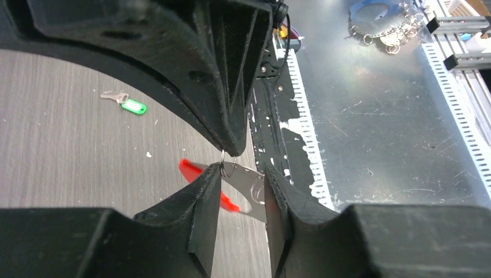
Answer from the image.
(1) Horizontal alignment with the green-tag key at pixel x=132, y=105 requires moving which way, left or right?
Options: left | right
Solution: left
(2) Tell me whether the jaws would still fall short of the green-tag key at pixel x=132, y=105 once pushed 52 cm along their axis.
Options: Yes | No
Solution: No
